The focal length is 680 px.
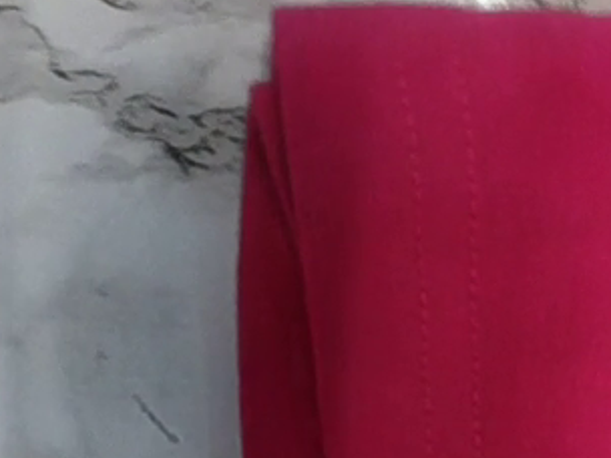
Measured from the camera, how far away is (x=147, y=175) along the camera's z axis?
95 millimetres

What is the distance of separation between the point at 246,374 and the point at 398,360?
2.2cm

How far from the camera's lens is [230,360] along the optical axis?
0.314ft

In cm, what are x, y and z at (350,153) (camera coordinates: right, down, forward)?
(0.6, -1.0, 8.5)

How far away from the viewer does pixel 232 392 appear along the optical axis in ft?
0.31

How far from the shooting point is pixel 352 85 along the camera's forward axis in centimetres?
8.6

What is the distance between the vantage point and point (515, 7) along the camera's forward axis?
0.298ft

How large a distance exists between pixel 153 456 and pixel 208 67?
0.189 feet

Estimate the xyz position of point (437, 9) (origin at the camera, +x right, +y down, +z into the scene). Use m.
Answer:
(0.018, -0.031, 0.091)

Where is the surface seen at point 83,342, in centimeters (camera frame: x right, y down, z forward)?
(-3.3, 1.6, 9.7)

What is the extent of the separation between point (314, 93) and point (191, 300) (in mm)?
33

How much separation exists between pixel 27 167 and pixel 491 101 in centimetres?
6.7

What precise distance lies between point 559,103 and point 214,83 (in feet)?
0.15

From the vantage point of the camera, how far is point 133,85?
3.74 inches

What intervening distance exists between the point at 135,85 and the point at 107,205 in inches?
0.69

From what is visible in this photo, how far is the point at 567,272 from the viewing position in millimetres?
83

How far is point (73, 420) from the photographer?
0.10 m

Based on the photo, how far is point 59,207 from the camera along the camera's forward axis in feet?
0.32
